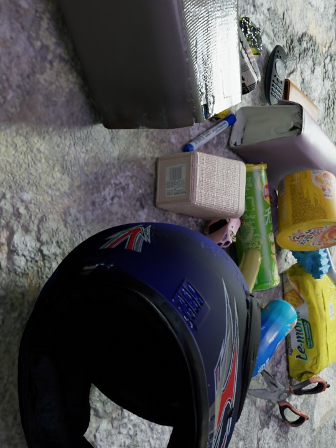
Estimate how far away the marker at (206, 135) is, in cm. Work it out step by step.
Edges: (183, 151), (236, 116)
Real size across the view ≈ 10.3 cm
Apparent size = √((236 - 183)² + (151 - 116)²) = 64 px
Focal length ≈ 570 px
Distance from the camera = focal length · real size / apparent size = 570 · 10.3 / 64 = 91.7 cm
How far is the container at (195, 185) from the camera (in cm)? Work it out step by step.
Edges: (155, 185), (245, 185)
Real size across the view ≈ 13.4 cm
Apparent size = 245 - 155 = 90 px
Distance from the camera = focal length · real size / apparent size = 570 · 13.4 / 90 = 84.9 cm
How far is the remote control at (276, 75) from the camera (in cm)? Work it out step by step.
Edges: (277, 45), (273, 105)
Real size across the view ≈ 11.6 cm
Apparent size = √((277 - 273)² + (105 - 45)²) = 60 px
Distance from the camera = focal length · real size / apparent size = 570 · 11.6 / 60 = 110.2 cm
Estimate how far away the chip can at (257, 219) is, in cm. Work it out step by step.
Edges: (246, 164), (260, 291)
Real size across the view ≈ 22.0 cm
Apparent size = √((260 - 246)² + (291 - 164)²) = 128 px
Distance from the camera = focal length · real size / apparent size = 570 · 22.0 / 128 = 98.0 cm
